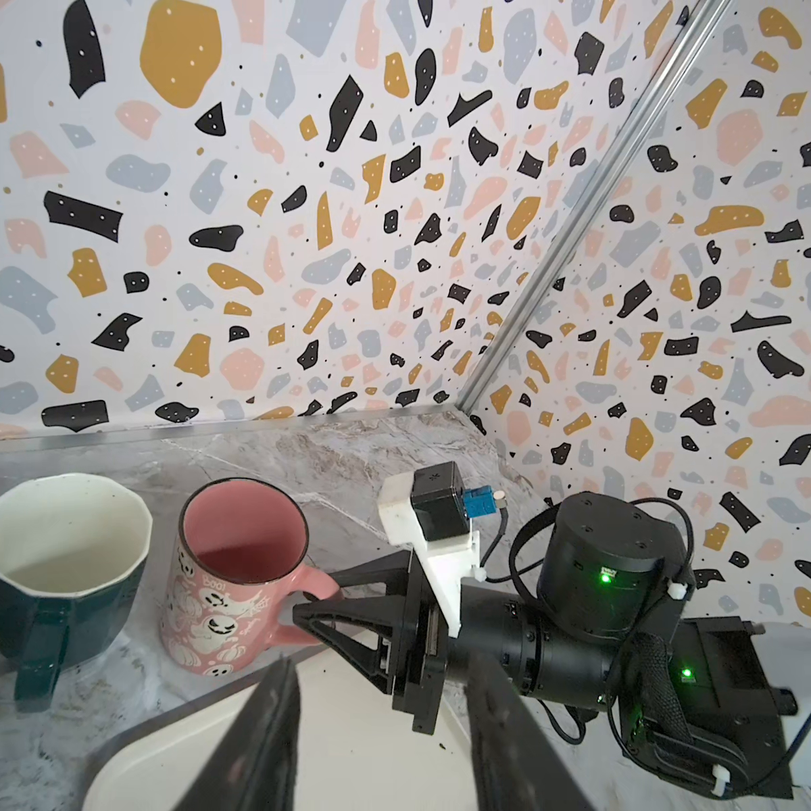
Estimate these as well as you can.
- Camera's-eye view: which sideways move, right or left, would carry the gripper clear of the dark teal mug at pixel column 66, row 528?
- Right.
- Would you agree or disagree that, from the camera's view, the dark teal mug is not on the gripper's left?
- Disagree.
